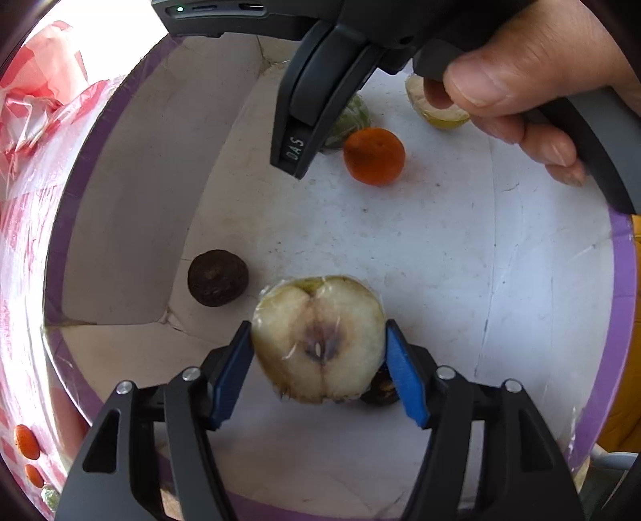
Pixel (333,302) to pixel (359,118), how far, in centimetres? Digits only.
13.3
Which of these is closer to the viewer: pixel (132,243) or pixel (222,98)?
pixel (132,243)
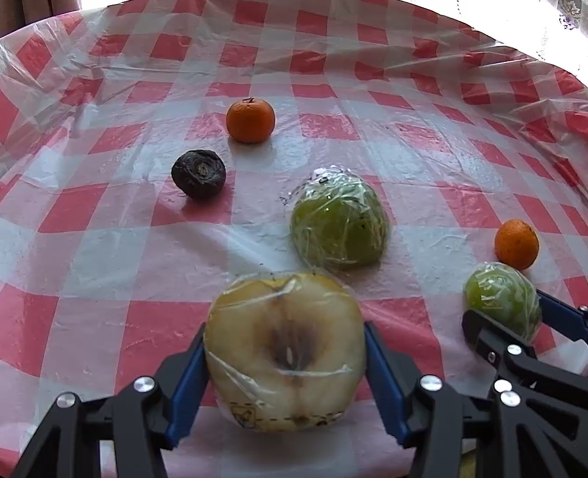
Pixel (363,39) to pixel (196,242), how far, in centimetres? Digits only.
48.1
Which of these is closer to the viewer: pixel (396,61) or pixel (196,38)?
pixel (196,38)
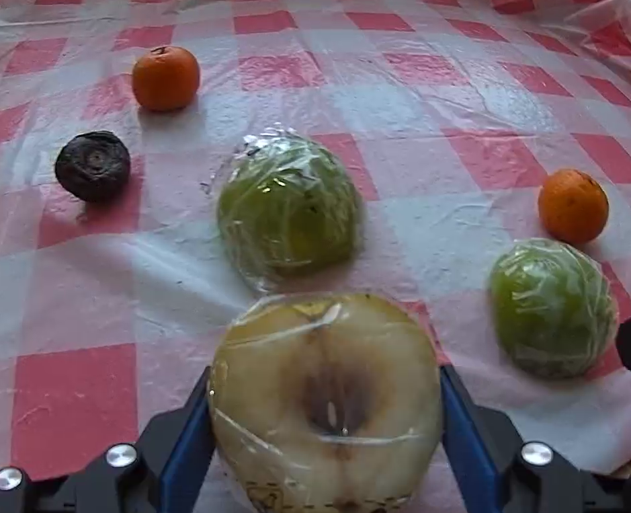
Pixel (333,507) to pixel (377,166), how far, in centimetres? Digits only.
16.6
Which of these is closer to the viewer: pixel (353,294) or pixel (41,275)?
pixel (353,294)
